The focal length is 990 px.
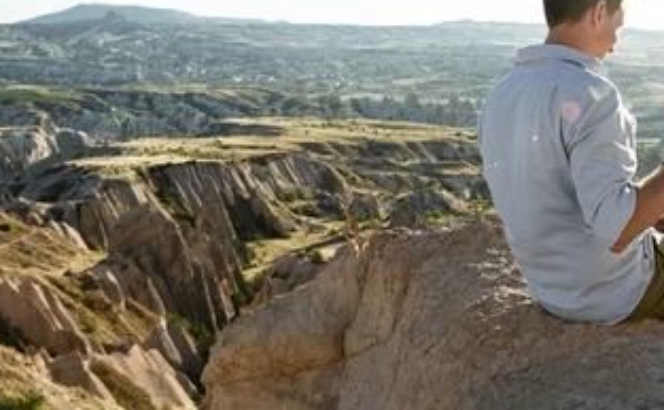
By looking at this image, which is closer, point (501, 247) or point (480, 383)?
point (480, 383)

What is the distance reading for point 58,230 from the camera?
4729 centimetres

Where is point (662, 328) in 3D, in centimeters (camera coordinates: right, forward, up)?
(161, 475, -60)

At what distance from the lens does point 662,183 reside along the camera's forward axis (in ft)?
13.0

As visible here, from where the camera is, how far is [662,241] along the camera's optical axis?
472 cm

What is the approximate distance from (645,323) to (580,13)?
1576mm

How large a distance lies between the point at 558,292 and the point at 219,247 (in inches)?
1596

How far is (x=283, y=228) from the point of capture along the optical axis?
6810 centimetres

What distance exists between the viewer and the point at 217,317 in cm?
4076

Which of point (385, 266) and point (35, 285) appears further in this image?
point (35, 285)

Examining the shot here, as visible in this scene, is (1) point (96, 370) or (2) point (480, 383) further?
(1) point (96, 370)

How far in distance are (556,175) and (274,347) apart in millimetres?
4221

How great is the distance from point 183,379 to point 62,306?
4.68 meters

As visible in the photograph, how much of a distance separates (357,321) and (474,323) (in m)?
2.23

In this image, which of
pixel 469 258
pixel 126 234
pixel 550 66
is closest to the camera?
pixel 550 66

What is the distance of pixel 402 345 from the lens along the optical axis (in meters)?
6.12

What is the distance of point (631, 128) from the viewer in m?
4.12

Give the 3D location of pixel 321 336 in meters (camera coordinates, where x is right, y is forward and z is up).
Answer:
(-0.08, 7.77, -1.02)

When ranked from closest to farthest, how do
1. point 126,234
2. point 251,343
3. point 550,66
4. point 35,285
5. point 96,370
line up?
1. point 550,66
2. point 251,343
3. point 96,370
4. point 35,285
5. point 126,234

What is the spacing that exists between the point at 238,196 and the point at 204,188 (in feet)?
8.04

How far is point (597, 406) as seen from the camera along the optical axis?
13.6 feet

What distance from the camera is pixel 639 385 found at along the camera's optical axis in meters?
4.23

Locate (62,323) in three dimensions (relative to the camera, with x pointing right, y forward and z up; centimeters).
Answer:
(-740, 2802, -326)
